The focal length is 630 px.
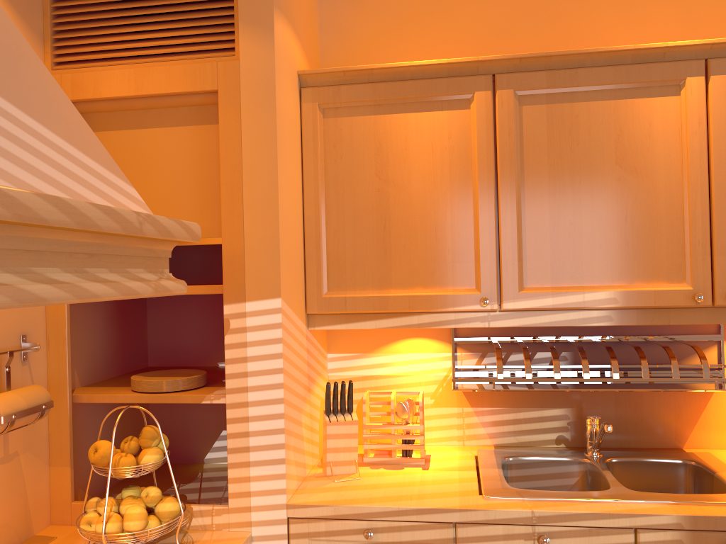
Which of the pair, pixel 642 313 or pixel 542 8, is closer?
pixel 642 313

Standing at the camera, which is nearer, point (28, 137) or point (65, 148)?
point (28, 137)

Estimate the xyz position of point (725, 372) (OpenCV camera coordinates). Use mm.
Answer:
(1213, 338, 2103)

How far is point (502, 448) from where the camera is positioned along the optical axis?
7.15 feet

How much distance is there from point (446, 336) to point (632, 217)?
0.74 metres

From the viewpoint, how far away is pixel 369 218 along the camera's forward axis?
1.95m

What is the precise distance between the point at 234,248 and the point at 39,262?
95cm

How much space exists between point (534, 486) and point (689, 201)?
1.01 metres

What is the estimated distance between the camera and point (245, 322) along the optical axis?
5.65ft

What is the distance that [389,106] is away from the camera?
1.95m

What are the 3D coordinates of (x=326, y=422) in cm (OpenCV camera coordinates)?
(-11, 46, 191)

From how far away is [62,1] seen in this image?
1862 millimetres

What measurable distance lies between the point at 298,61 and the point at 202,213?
583 mm

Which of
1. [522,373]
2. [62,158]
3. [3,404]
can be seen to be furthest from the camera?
[522,373]

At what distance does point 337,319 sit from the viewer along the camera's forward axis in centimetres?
199

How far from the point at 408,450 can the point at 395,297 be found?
1.71ft

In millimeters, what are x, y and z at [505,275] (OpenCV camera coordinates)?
(426, 12, 1883)

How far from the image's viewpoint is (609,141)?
1849 millimetres

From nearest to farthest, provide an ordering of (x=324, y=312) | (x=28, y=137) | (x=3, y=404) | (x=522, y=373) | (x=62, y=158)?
(x=28, y=137) → (x=62, y=158) → (x=3, y=404) → (x=324, y=312) → (x=522, y=373)

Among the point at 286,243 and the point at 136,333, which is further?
the point at 136,333

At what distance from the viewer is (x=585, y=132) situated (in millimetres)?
1860

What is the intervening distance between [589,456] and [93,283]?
170 cm

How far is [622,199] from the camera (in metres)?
1.85
